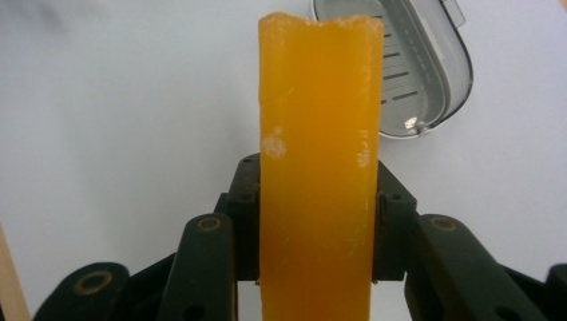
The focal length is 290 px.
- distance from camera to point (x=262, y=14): 24.7 centimeters
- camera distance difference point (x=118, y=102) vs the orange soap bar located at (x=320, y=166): 15.7 centimeters
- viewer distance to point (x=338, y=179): 7.4 centimeters
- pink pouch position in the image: Not in view
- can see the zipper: False
